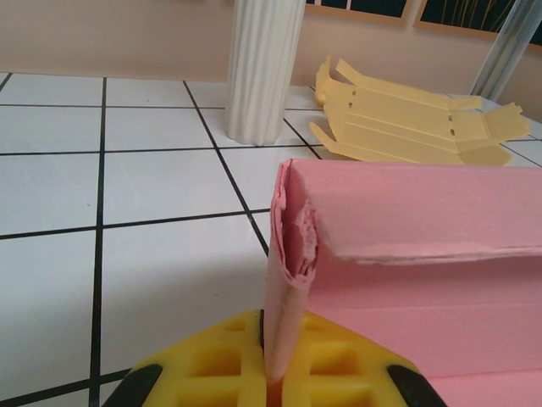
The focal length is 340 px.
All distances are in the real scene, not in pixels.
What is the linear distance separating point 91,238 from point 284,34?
21.5 centimetres

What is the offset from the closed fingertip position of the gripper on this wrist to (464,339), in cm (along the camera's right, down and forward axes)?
(8.1, 2.2, 4.6)

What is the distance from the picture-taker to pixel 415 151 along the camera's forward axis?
38.6 cm

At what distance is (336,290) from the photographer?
11.2 centimetres

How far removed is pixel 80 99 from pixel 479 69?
0.744 m

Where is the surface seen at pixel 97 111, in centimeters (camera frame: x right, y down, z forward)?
(-17.8, -9.7, 34.5)

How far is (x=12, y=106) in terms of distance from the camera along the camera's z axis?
32.4cm

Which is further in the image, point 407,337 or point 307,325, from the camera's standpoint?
point 407,337

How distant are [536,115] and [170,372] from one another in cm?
80.9

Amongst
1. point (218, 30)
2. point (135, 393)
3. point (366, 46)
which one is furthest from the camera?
point (366, 46)

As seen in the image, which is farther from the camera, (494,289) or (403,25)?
(403,25)

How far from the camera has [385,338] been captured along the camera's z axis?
0.427 ft

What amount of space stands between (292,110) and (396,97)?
19.4 centimetres

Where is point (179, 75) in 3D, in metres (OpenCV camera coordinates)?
(-0.133, -0.191, 0.491)

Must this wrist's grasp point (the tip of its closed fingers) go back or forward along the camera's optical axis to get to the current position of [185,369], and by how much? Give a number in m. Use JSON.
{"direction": "back", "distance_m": 0.031}

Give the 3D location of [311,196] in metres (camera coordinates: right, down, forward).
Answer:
(0.008, -0.002, 0.067)

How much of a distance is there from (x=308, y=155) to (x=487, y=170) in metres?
0.255

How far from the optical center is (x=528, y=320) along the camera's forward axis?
140 millimetres

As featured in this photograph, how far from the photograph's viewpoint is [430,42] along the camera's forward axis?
61.3cm

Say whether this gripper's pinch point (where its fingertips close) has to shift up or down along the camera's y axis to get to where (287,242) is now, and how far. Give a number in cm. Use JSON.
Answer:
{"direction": "up", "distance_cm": 2.7}

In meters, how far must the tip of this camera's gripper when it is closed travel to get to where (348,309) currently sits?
0.036

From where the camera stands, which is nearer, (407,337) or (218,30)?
(407,337)

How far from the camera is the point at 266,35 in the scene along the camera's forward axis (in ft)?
0.900

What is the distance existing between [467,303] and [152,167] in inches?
9.37

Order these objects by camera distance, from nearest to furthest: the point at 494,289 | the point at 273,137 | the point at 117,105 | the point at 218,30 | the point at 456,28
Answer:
the point at 494,289 < the point at 273,137 < the point at 117,105 < the point at 218,30 < the point at 456,28

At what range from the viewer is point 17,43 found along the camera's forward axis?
1.332 feet

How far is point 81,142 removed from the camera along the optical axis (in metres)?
0.291
